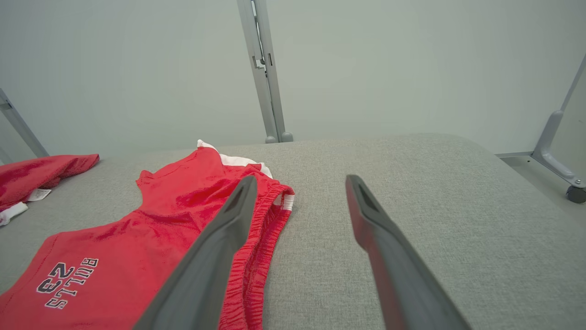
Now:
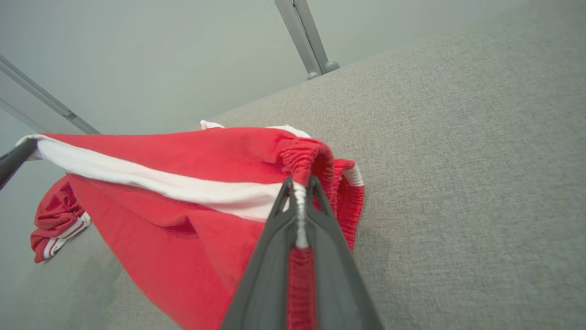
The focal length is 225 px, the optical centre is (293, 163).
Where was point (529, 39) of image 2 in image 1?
[406, 156]
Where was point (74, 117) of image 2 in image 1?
[9, 108]
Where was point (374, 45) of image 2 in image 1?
[321, 130]
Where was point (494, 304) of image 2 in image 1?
[353, 304]
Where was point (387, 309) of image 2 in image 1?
[290, 306]
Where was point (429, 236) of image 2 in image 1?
[325, 262]
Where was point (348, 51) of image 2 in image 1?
[301, 129]
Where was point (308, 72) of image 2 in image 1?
[267, 136]
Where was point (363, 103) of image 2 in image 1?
[302, 171]
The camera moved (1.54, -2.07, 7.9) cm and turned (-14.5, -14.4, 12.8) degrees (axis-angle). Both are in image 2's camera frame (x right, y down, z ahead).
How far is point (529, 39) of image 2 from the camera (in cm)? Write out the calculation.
Match in image 1: (406, 156)
Lens distortion: too large to triangulate
Estimated depth ≈ 20.8 cm
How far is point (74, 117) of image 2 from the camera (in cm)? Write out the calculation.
Match in image 1: (9, 108)
Lens distortion: too large to triangulate
Estimated depth ≈ 86.4 cm
